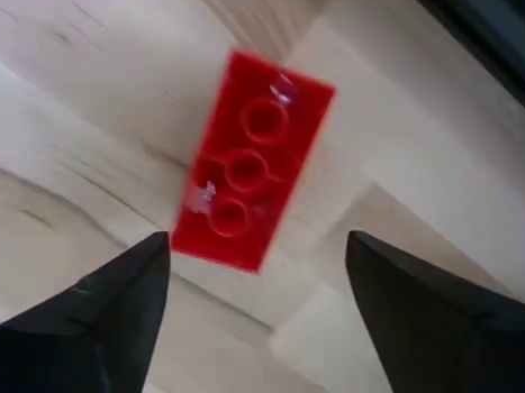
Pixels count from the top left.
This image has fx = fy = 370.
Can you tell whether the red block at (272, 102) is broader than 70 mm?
No.
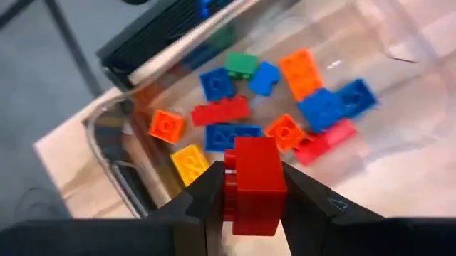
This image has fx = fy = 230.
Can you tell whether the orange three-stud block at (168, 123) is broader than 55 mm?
No.
